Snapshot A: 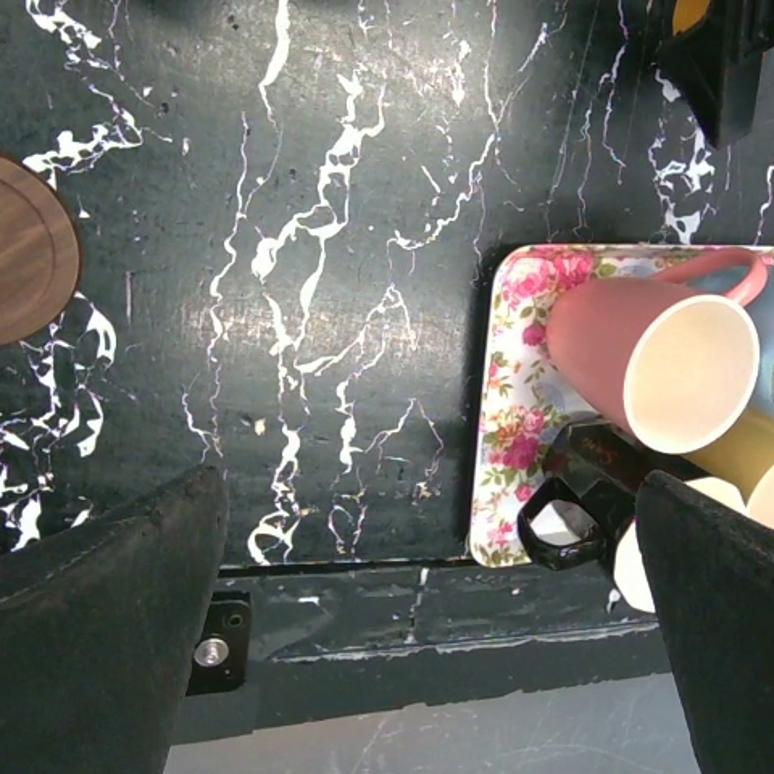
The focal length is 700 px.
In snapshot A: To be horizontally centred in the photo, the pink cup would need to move left.
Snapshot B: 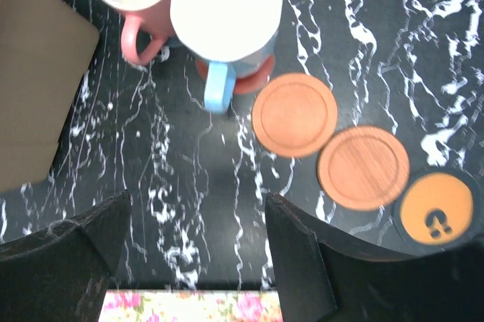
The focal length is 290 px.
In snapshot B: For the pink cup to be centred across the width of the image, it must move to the right.
